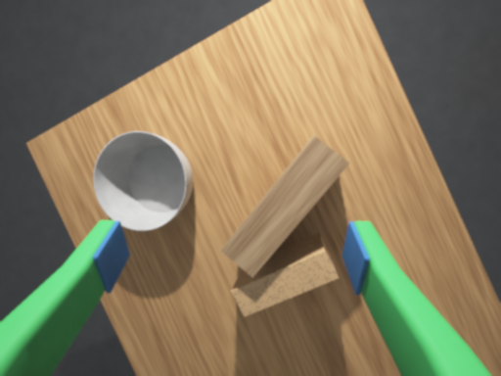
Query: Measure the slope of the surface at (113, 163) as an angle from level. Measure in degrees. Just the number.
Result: 78
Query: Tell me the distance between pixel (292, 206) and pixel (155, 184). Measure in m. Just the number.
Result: 0.241
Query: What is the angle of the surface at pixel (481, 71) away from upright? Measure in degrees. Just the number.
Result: 90
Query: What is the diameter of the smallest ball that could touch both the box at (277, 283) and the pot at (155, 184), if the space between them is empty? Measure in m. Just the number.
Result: 0.122
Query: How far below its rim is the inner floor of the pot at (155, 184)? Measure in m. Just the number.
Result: 0.063
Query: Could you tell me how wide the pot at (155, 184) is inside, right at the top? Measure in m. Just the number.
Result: 0.134
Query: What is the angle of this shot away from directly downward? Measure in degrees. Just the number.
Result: 10
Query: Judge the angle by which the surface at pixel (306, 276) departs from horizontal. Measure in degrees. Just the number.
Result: 0
